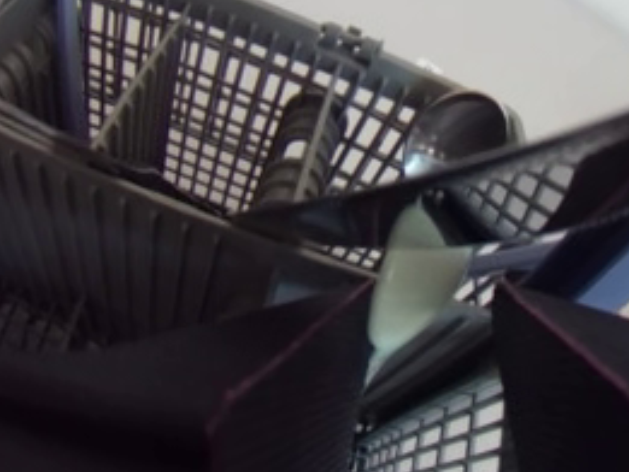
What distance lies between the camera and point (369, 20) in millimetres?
364

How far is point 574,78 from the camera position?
41.6 centimetres

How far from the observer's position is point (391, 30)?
366 millimetres

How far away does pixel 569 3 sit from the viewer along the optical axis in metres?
0.501

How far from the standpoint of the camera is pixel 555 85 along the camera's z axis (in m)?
0.399

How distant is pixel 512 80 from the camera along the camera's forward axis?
0.380 m
